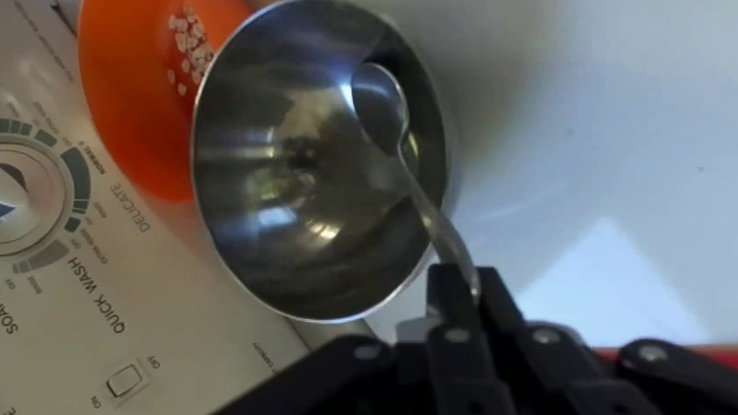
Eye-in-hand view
1. Estimate the real-world distance between the bright orange plastic bowl seen at 132,88 and the point at 534,68. Answer in centimeters.
21.4 cm
2. Can you tell me whether the point at 534,68 or the bright orange plastic bowl seen at 132,88 is closer to the camera?
the point at 534,68
3. depth of the point at 294,200
Answer in centimeters.
27.0 cm
4. How much distance separates the camera from the point at 729,58, in centimeters?
21.3 cm
5. In this picture, how far from the camera is the point at 424,25, in centimeters?
27.4 cm
6. What's the depth of the point at 25,372 in this frame, in centimeters?
30.7 cm
